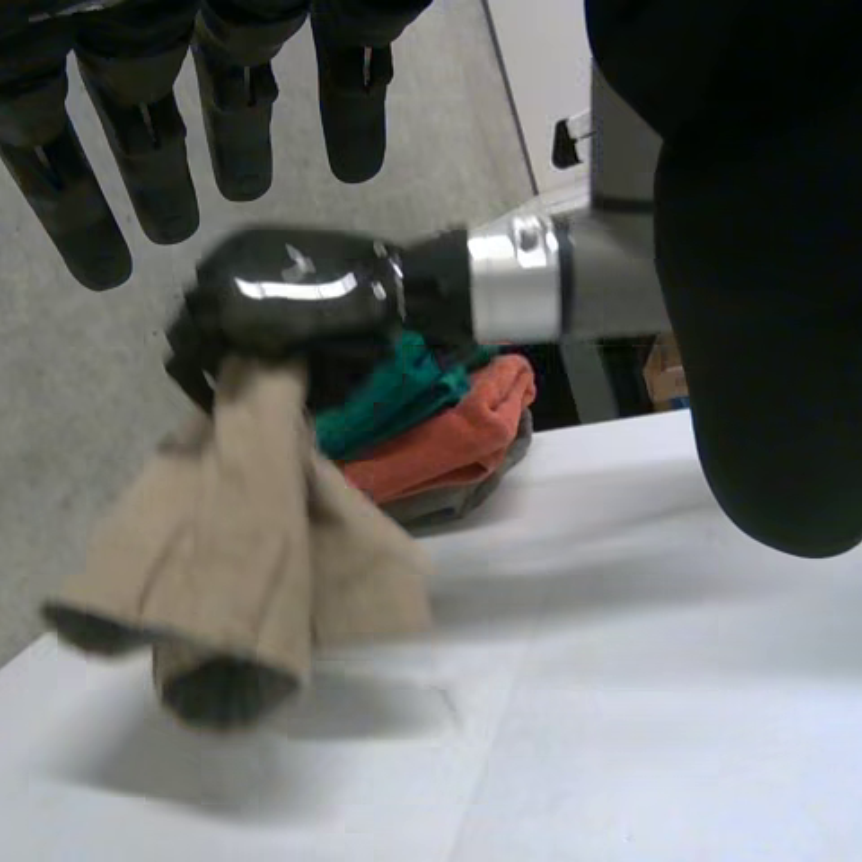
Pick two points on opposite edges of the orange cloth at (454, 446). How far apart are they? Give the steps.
Actual size ≈ 6.4 cm
Endpoints: (435, 417), (479, 481)
Size in the image = √((479 - 435)² + (481 - 417)²) = 78 px
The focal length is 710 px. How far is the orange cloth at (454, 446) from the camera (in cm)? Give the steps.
Depth = focal length · actual size / size in the image = 710 · 6.4 / 78 = 58.3 cm
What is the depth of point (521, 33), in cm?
229.6
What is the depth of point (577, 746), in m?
0.356
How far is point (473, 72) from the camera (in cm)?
217.2
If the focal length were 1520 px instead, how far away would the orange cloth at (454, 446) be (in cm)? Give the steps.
Depth = focal length · actual size / size in the image = 1520 · 6.4 / 78 = 124.7 cm
